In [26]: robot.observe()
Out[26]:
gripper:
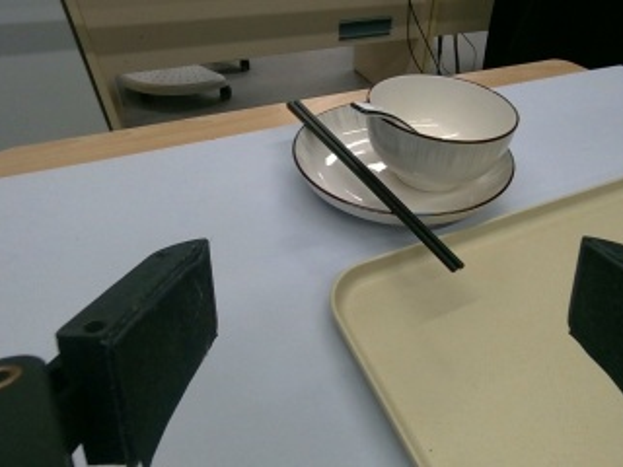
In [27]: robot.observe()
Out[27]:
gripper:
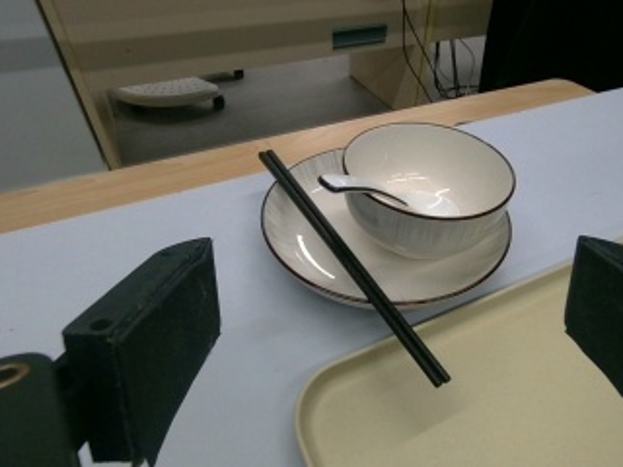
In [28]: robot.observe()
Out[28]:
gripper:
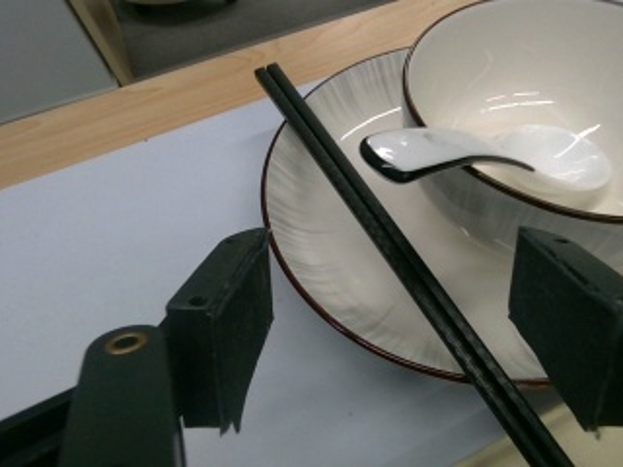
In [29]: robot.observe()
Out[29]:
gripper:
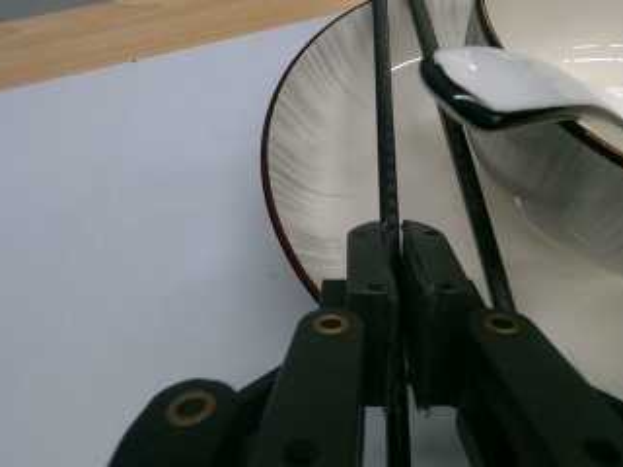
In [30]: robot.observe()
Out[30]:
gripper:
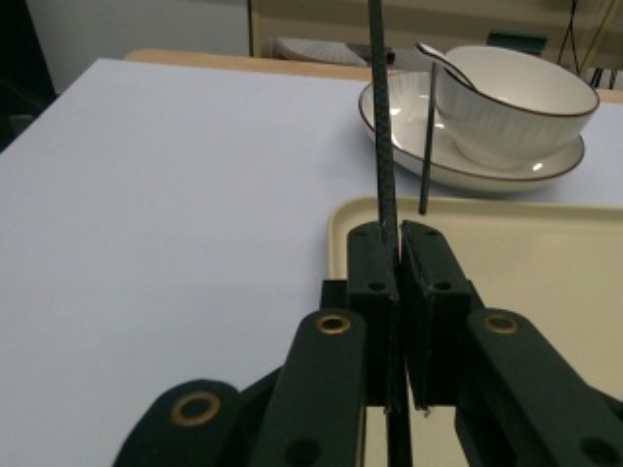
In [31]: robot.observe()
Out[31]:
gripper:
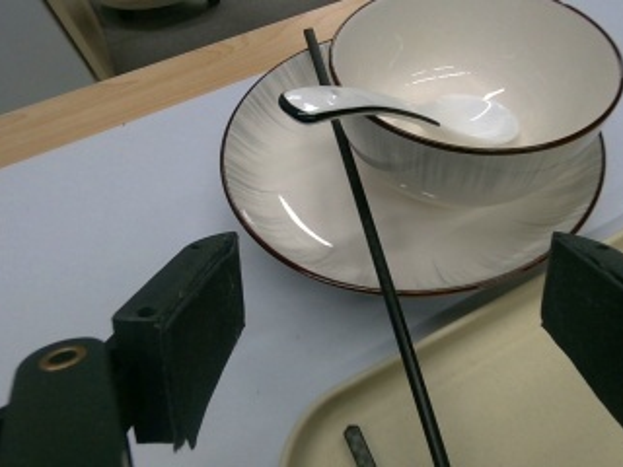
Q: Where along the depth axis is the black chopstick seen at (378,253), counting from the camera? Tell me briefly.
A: The depth is 15.8 centimetres.
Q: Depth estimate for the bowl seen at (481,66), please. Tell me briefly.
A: About 20.2 centimetres from the camera.
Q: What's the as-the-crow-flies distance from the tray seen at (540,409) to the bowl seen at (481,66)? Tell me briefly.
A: It's about 15.7 centimetres.
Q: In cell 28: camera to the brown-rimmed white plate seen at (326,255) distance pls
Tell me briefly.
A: Around 17.9 centimetres.
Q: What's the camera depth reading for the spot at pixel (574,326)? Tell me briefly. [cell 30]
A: About 21.6 centimetres.
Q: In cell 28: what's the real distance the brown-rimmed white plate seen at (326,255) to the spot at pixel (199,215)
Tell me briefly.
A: About 7.6 centimetres apart.
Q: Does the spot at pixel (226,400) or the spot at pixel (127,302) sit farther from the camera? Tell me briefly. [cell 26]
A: The spot at pixel (226,400) sits farther back.
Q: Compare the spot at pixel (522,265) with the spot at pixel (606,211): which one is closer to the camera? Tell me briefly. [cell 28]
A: The spot at pixel (522,265) is in front.
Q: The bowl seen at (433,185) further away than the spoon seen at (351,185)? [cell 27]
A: yes
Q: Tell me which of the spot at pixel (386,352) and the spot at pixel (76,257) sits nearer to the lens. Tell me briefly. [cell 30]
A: That's the spot at pixel (386,352).
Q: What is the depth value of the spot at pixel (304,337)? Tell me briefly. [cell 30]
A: Roughly 6.7 centimetres.
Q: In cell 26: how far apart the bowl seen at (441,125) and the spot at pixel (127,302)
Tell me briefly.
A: My estimate is 33.5 centimetres.
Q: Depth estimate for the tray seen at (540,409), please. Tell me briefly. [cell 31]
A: 14.8 centimetres or so.
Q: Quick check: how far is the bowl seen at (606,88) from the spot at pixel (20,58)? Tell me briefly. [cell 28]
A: The distance is about 129.7 centimetres.
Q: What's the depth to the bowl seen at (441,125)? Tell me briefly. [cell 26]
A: Depth: 35.6 centimetres.
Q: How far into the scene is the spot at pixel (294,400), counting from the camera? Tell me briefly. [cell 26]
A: The depth is 21.7 centimetres.
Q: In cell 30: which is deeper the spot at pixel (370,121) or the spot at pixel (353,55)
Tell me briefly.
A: The more distant is the spot at pixel (353,55).
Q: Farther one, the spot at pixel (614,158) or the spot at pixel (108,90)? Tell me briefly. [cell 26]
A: The more distant is the spot at pixel (108,90).
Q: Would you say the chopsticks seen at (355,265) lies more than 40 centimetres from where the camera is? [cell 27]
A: no
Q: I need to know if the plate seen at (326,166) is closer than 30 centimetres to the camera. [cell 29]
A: yes
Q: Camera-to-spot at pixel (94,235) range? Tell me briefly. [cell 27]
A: Depth: 34.5 centimetres.
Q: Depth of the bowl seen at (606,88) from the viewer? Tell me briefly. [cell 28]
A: Somewhere near 16.1 centimetres.
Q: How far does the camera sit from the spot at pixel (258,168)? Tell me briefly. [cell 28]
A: The depth is 23.1 centimetres.
